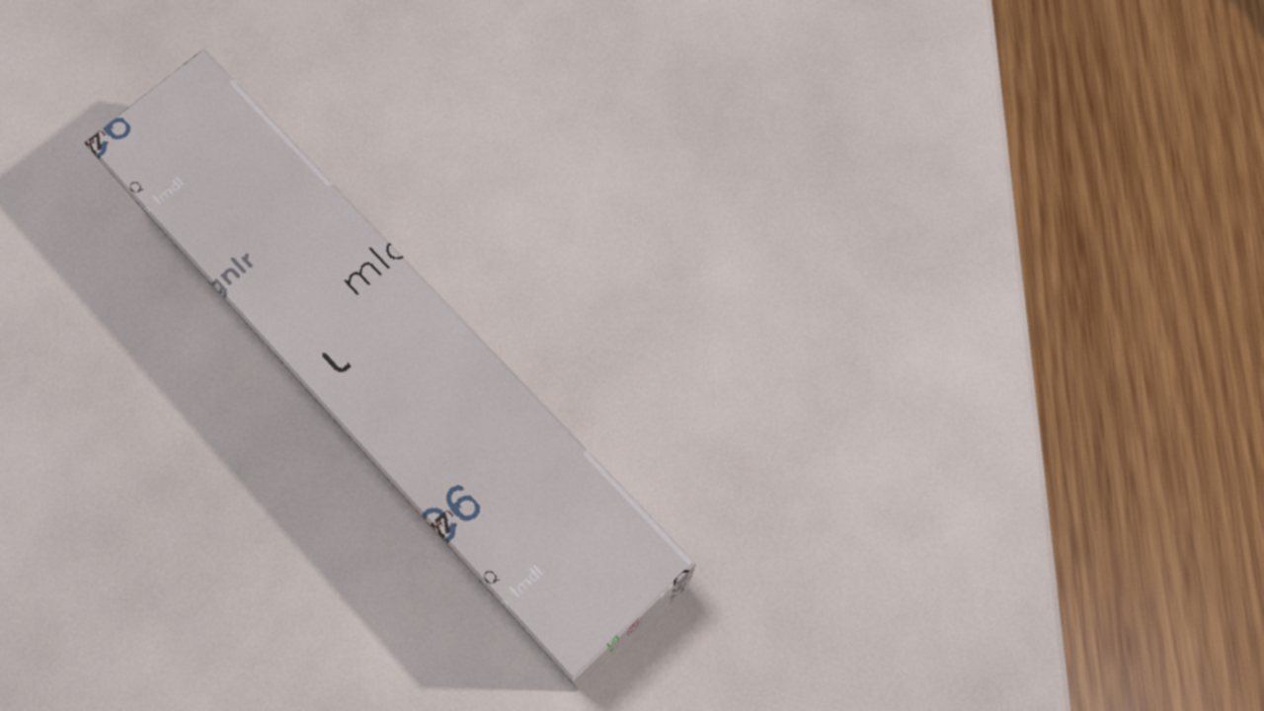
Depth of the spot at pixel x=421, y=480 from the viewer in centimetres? Approx. 32.9 centimetres
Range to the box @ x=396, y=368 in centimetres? Approx. 33.7 centimetres
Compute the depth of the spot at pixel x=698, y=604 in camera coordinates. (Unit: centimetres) Approx. 36.6 centimetres
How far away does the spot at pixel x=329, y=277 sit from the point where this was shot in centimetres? Approx. 34.4 centimetres
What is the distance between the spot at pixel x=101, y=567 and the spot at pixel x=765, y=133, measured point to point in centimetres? Approx. 22.1 centimetres
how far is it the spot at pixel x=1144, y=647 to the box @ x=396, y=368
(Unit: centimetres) Approx. 107.6 centimetres
